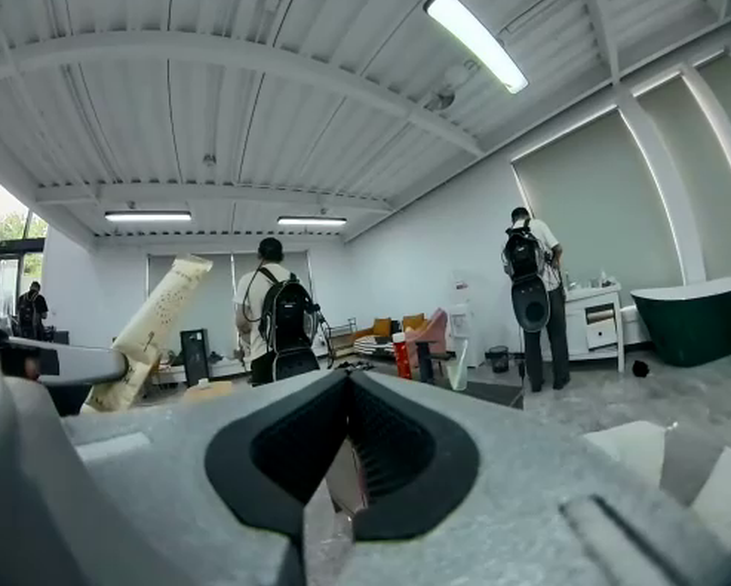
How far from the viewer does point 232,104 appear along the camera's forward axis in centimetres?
130.3

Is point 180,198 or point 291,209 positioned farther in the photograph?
point 291,209

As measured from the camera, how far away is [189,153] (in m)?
1.680

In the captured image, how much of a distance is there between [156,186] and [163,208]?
70.2cm

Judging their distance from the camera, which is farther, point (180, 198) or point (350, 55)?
point (180, 198)

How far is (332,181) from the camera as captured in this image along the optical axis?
2.981 metres

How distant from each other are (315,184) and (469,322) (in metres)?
2.887

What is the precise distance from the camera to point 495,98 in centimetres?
169.5

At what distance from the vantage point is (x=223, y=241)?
3999mm

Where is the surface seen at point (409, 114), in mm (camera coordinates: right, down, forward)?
(435, -1610, 1661)

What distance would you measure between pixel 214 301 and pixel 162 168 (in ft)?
9.281

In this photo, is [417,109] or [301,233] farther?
[301,233]

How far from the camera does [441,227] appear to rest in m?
3.475

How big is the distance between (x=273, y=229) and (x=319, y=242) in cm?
116.6

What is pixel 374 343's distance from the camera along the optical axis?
4.149 meters

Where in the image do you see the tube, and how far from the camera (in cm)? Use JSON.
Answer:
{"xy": [154, 309], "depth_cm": 17.3}

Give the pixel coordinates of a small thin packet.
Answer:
(344, 479)

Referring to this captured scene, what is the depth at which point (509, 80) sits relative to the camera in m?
1.149

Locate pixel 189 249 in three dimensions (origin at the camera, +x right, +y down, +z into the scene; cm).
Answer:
(-346.5, -75.5, 362.8)
